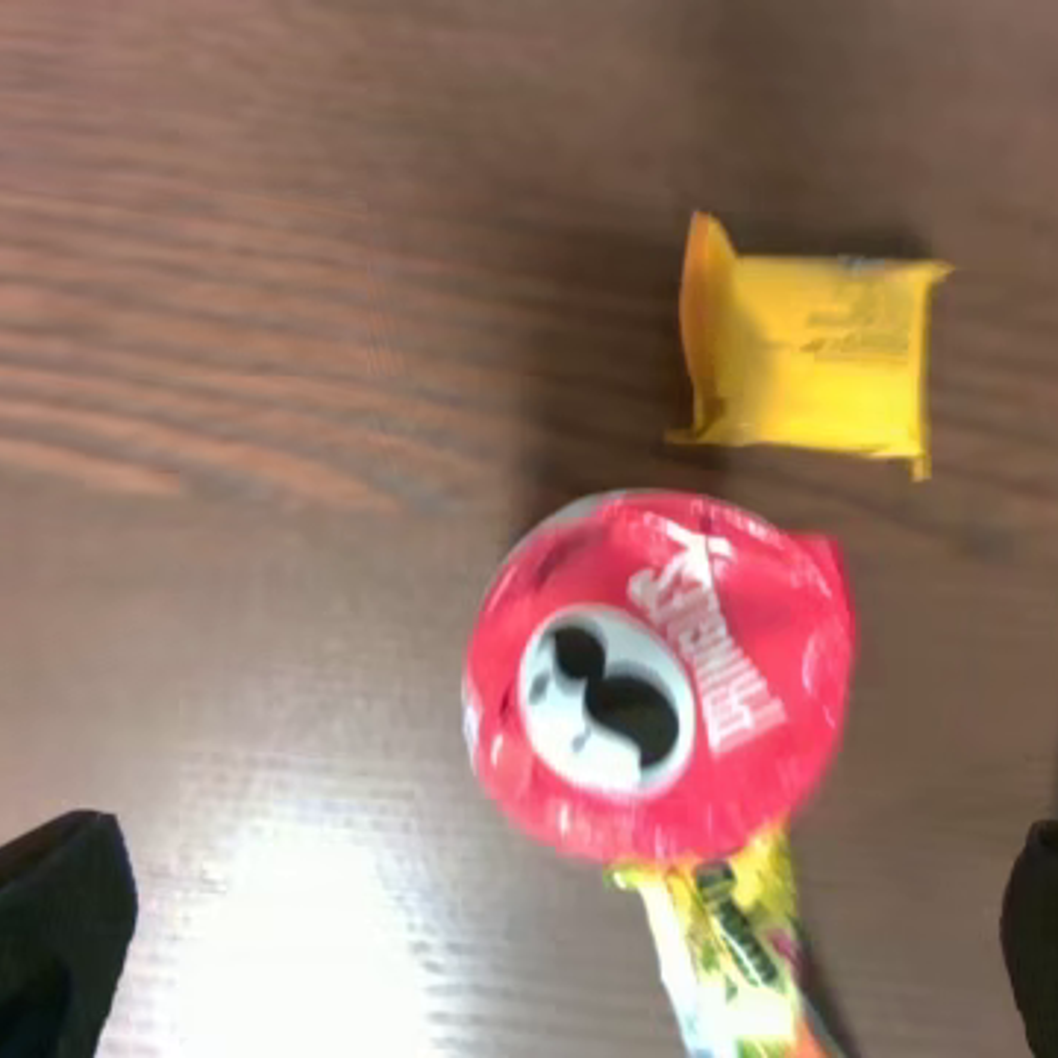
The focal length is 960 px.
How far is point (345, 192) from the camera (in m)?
0.27
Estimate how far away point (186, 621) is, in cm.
26.5
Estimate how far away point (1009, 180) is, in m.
0.29
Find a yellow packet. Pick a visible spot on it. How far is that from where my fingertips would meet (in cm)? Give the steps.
Where the fingertips would meet: at (552, 868), depth: about 9.5 cm
Yellow packet: at (800, 324), depth: about 25.3 cm
Forward = object depth - fingertip depth = 25.3 - 9.5 = 15.8 cm
Right of the fingertips: about 6.4 cm
Down from the fingertips: about -8.8 cm
Total distance = sqrt(forward^2 + right^2 + down^2) = sqrt(15.8^2 + 6.4^2 + (-8.8)^2) = 19.2 cm
